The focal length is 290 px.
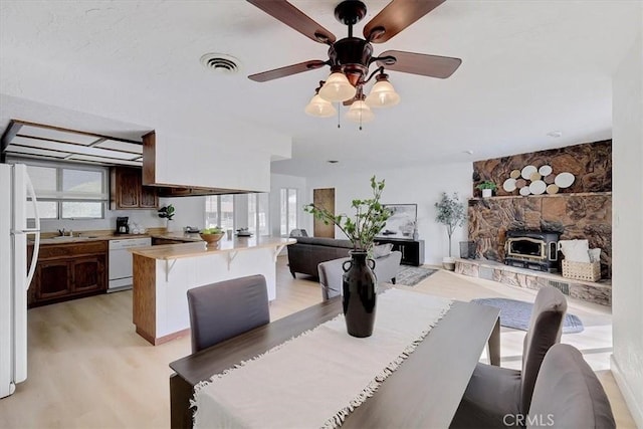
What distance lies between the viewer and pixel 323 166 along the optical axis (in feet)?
21.6

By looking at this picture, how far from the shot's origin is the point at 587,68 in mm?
2170

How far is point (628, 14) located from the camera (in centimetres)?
157

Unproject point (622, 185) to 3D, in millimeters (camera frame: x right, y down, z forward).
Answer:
(2167, -210, 2104)

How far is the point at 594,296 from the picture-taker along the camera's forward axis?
4.02m

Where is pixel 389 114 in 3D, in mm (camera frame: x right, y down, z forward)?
(733, -1086, 3158)

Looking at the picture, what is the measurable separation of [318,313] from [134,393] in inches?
60.4

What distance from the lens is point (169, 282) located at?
9.64 ft

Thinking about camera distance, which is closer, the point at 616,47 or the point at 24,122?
the point at 616,47

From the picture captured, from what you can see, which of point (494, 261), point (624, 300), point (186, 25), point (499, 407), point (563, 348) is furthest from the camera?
point (494, 261)

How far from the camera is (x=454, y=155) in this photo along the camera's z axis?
5363 mm

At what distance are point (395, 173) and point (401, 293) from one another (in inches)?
219

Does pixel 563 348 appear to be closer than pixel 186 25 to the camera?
Yes

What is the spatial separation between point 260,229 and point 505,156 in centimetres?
583

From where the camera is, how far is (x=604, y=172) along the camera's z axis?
4.58 meters

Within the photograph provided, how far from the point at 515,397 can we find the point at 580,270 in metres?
4.18

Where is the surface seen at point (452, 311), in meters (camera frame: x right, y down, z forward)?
(0.76, 0.56, 1.69)

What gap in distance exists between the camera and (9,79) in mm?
1896

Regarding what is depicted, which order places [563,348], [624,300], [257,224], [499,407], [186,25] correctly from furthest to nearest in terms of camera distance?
[257,224] → [624,300] → [186,25] → [499,407] → [563,348]

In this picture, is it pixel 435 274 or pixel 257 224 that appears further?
pixel 257 224

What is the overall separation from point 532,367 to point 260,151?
3.28 meters

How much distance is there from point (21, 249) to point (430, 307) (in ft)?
9.31

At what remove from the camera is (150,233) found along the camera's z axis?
5.33m
